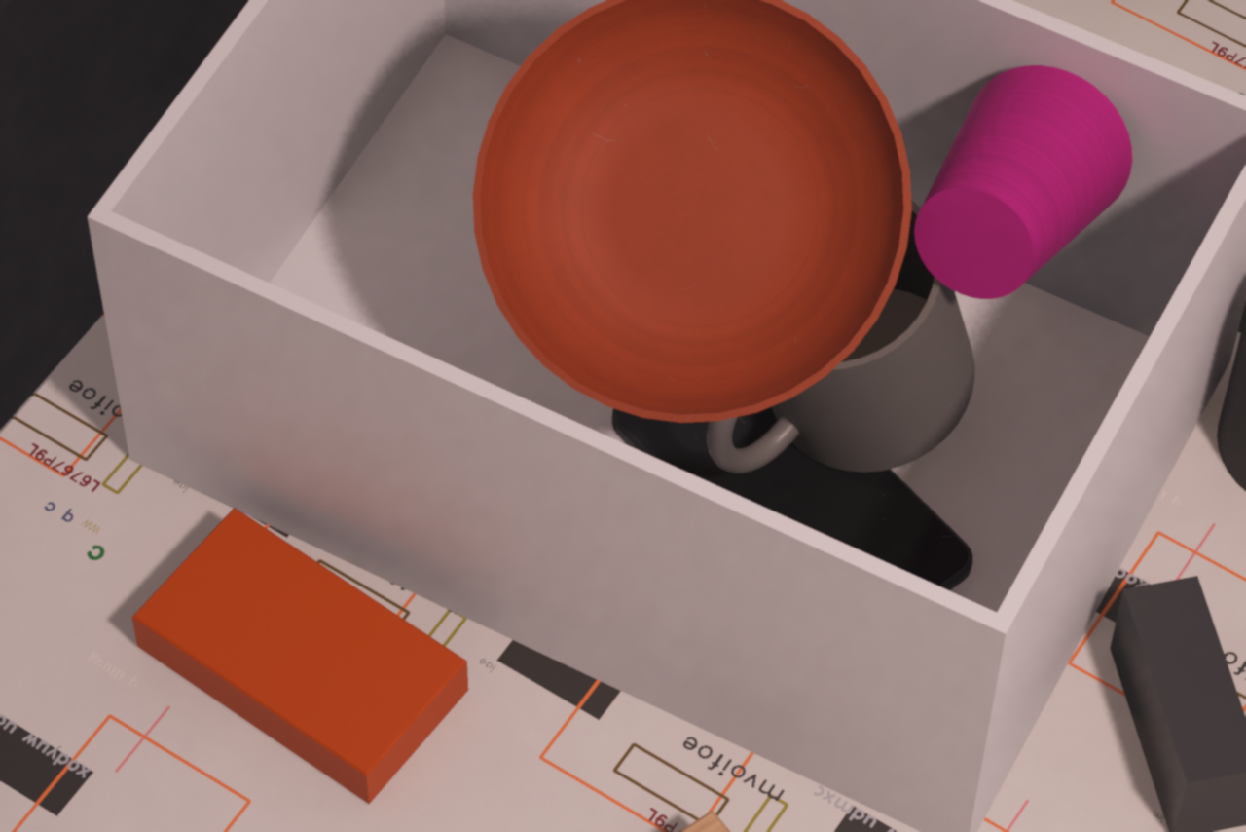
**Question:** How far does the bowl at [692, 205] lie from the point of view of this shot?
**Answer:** 1.6 m

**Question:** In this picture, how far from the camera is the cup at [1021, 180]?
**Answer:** 1.5 m

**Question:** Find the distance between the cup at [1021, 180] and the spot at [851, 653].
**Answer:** 0.2 m

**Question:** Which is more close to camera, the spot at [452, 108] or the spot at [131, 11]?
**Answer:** the spot at [452, 108]

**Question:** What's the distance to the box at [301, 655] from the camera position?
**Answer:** 1.6 m

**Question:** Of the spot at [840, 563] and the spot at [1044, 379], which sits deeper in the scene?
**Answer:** the spot at [1044, 379]

